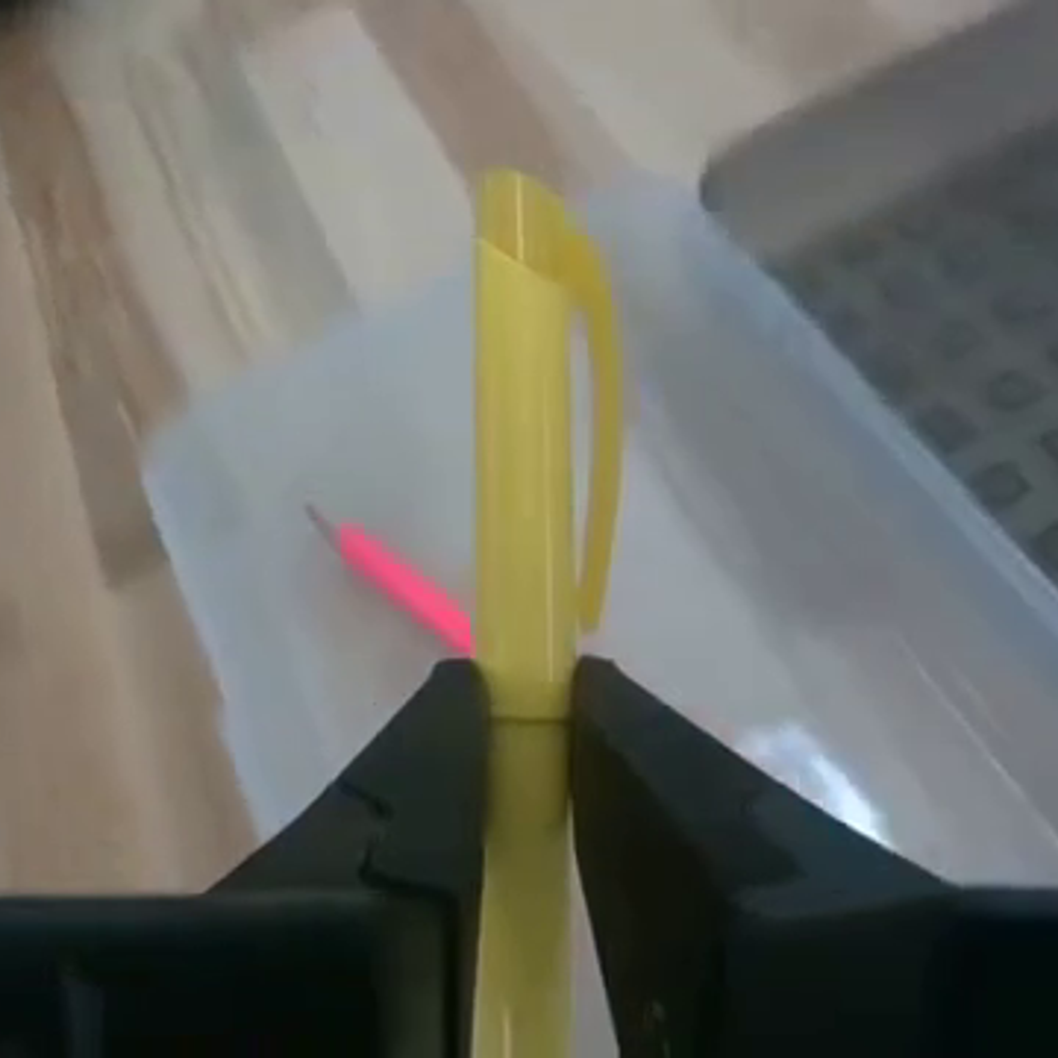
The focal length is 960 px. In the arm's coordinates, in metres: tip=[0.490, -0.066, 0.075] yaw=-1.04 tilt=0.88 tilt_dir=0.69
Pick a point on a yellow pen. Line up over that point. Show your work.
Yellow pen: at (518, 442)
Going straight down, the gripper lands at: (514, 696)
Gap right in the picture ≈ 0.003 m
Gap up in the picture ≈ 0.024 m
Picture right, in the arm's axes = (cos(yaw), sin(yaw)) = (cos(-1.04), sin(-1.04)) = (0.506, -0.862)
Picture up, in the arm's axes = (-sin(yaw), cos(yaw)) = (0.862, 0.506)
Move = gap right * picture right + gap up * picture up = 0.003 * (0.506, -0.862) + 0.024 * (0.862, 0.506) = (0.022, 0.010) m
New position = tip + move = (0.490, -0.066) + (0.022, 0.010) = (0.512, -0.056) m
Length of the move = sqrt(0.022^2 + 0.010^2) = 0.024 m
Lined up to begin with (within 0.02 m)? 0.024 >= 0.02, so no
